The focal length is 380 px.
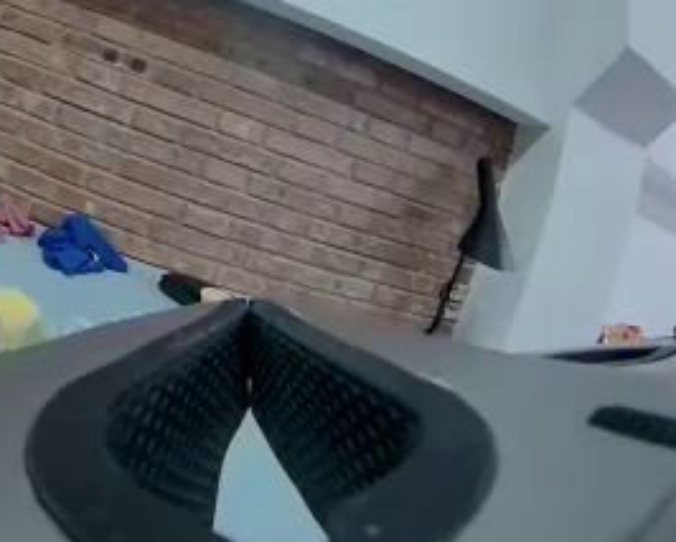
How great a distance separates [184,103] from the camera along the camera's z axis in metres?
0.760

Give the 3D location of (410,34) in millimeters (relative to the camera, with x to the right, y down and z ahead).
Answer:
(190, -515, 769)

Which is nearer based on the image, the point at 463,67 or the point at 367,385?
the point at 367,385

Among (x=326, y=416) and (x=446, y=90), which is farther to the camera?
(x=446, y=90)

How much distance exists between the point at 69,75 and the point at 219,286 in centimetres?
62.3

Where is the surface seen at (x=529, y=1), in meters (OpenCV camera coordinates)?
(0.583, -0.681, 0.873)

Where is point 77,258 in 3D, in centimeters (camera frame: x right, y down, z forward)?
(-48.4, 0.8, 64.2)

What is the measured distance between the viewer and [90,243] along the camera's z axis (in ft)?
2.243

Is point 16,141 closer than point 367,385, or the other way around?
point 367,385

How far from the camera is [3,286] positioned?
47.8 centimetres

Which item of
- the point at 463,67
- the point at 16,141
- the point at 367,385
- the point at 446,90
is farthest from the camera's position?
the point at 446,90

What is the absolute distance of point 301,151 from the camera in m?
0.896

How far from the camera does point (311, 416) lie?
3.97 inches

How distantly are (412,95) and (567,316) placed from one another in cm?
76.3

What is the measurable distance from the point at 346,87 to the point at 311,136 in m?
0.156

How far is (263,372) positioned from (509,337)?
1053 millimetres

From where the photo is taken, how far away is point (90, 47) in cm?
63.7

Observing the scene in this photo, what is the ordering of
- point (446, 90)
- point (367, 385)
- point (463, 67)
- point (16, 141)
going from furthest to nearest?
point (446, 90)
point (463, 67)
point (16, 141)
point (367, 385)

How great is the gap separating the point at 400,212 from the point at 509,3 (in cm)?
63.8

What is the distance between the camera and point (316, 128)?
0.892 meters

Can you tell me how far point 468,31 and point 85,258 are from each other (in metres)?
1.014

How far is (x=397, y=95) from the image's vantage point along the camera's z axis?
3.092 ft

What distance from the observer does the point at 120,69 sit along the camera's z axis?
0.682 metres
